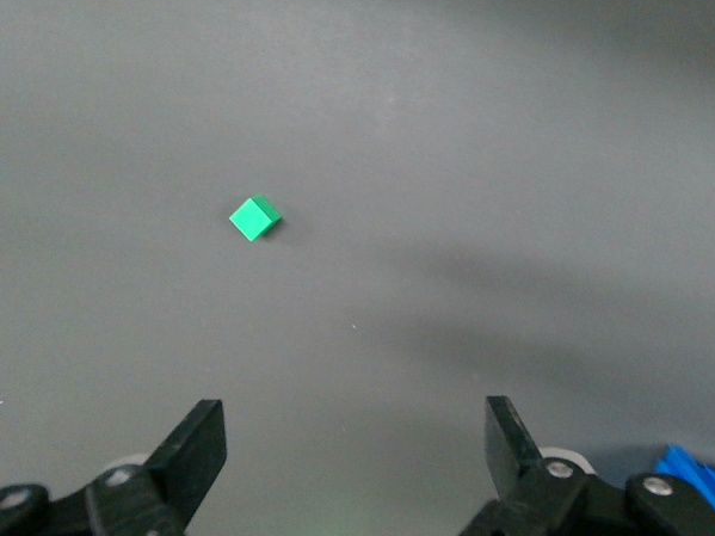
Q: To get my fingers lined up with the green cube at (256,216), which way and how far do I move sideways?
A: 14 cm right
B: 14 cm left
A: B
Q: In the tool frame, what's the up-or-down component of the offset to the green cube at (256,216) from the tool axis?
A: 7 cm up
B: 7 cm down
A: A
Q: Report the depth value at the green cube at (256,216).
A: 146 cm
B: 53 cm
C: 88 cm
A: B
